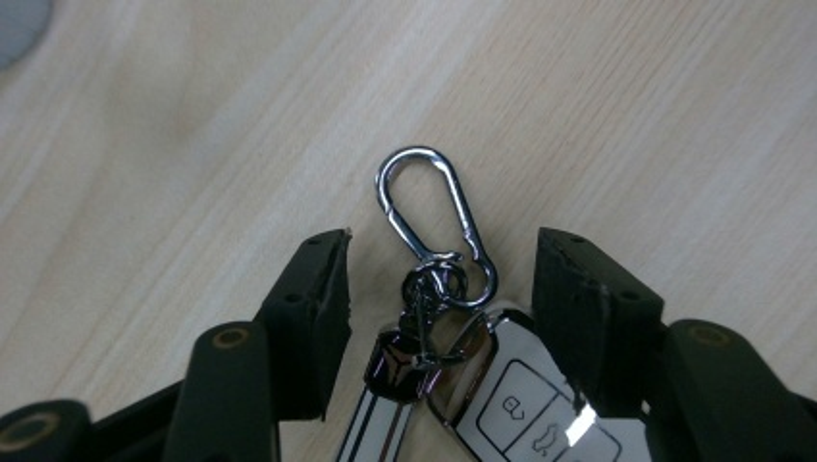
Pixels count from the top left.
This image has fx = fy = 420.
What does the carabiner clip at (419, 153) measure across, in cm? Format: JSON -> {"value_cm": 1.8}
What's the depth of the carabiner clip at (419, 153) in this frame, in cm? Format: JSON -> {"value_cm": 11.4}
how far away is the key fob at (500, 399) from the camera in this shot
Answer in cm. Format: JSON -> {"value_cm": 10.2}
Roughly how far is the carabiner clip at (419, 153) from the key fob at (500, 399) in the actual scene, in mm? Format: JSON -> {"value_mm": 66}
